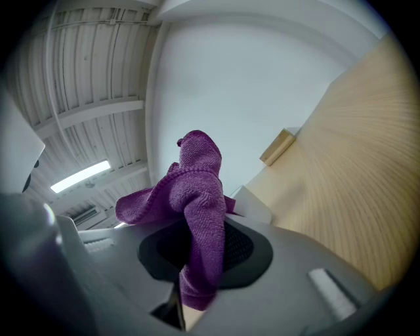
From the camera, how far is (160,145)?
1638 mm

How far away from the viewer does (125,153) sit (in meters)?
1.868

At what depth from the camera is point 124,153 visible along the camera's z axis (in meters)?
1.868

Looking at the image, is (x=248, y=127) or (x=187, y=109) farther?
(x=187, y=109)

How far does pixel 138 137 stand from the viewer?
1.894 metres

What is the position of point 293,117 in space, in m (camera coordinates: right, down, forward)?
(0.505, -0.287, 0.458)

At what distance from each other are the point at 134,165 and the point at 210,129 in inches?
94.89

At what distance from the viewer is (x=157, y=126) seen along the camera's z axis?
146.2 centimetres

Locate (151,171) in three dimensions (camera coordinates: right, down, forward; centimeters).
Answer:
(-151.6, 14.3, 240.6)

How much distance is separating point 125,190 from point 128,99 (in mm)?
2689

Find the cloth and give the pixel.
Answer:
(197, 197)

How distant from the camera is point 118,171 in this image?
194.9 centimetres

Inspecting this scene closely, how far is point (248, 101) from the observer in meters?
0.594

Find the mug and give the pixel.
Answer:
(252, 205)

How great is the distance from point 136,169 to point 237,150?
2.556 m

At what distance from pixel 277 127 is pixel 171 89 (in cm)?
118.6

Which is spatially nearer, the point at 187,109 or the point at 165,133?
the point at 187,109

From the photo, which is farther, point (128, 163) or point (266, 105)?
point (128, 163)

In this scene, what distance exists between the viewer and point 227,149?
2.852ft
